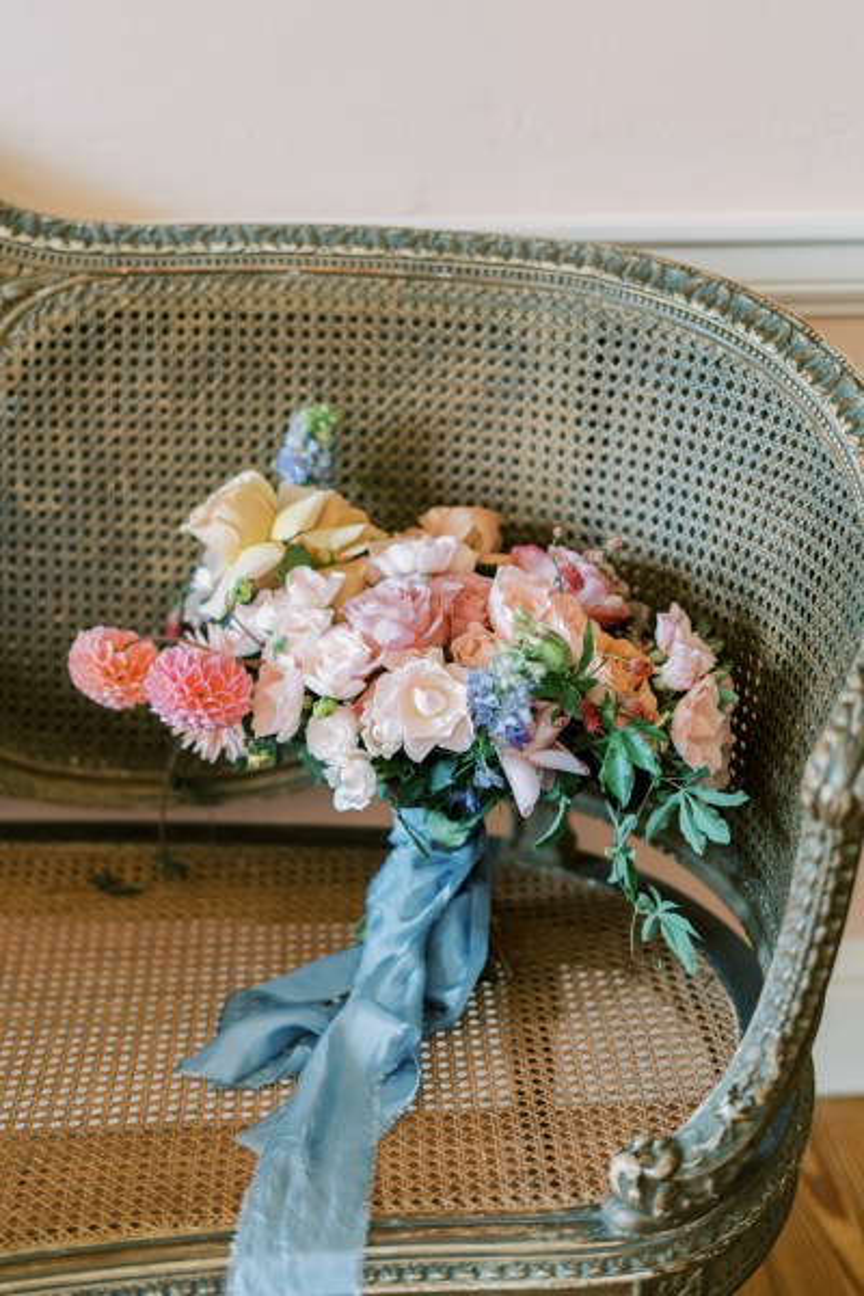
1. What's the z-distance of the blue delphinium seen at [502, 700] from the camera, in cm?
143.0 centimetres
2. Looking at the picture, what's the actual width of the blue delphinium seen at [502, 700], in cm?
3.9 centimetres
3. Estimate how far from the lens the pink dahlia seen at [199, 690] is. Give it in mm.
1489 millimetres
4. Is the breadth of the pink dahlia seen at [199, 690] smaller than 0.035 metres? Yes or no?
no
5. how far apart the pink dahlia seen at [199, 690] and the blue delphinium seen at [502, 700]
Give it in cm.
20.1 centimetres
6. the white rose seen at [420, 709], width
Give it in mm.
68 millimetres
